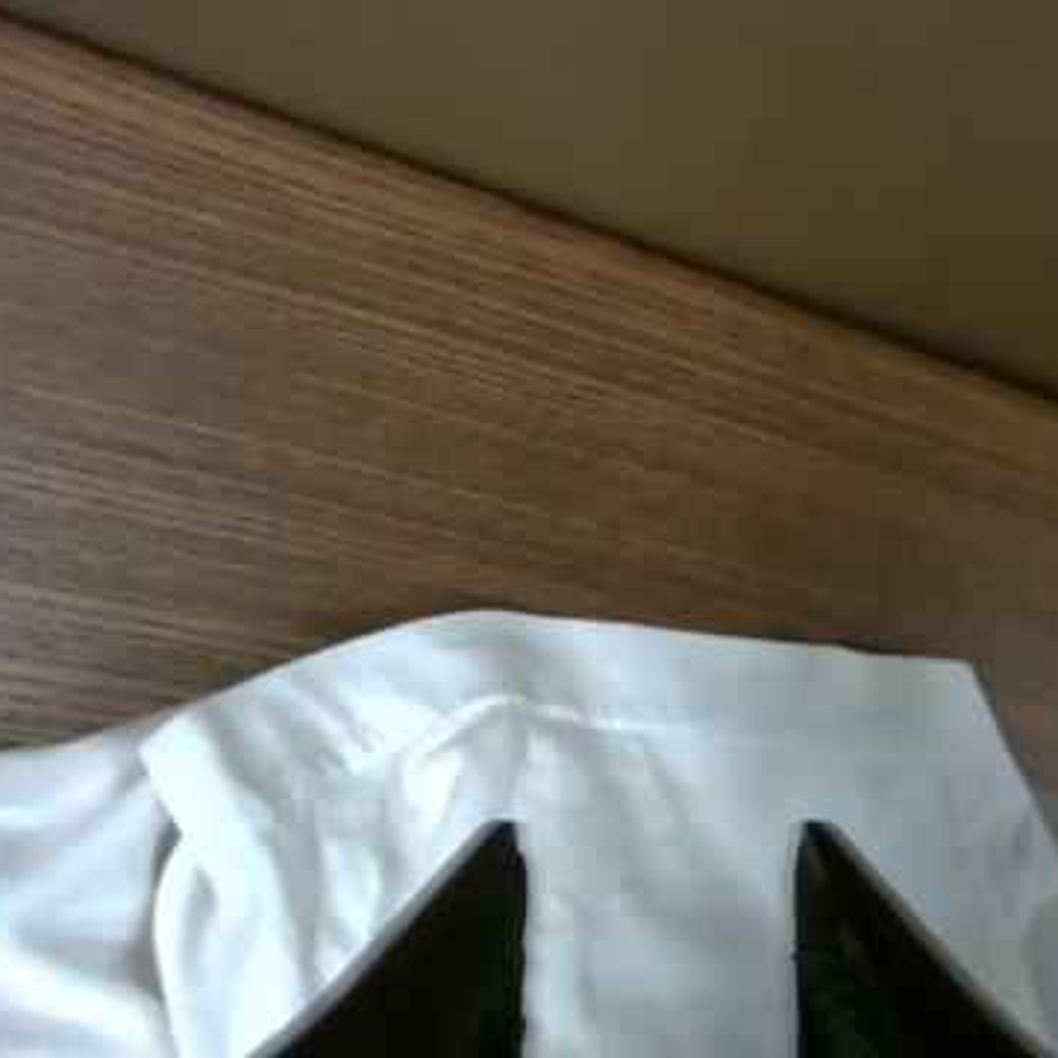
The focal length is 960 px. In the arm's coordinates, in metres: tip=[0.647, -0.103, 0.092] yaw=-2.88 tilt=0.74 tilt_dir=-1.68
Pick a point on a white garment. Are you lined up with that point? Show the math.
White garment: at (101, 894)
Going straight down, the gripper lands at: (513, 808)
Gap right in the picture ≈ -0.067 m
Gap up in the picture ≈ -0.013 m
Picture right, in the arm's axes = (cos(yaw), sin(yaw)) = (cos(-2.88), sin(-2.88)) = (-0.966, -0.259)
Picture up, in the arm's axes = (-sin(yaw), cos(yaw)) = (0.259, -0.966)
Move = gap right × picture right + gap up × picture up = -0.067 × (-0.966, -0.259) + (-0.013) × (0.259, -0.966) = (0.061, 0.030) m
Goal = tip + move = (0.647, -0.103) + (0.061, 0.030) = (0.708, -0.073) m
Distance to move = √(0.061² + 0.030²) = 0.068 m
Lined up (within 0.02 m)? 0.068 ≥ 0.02, so no
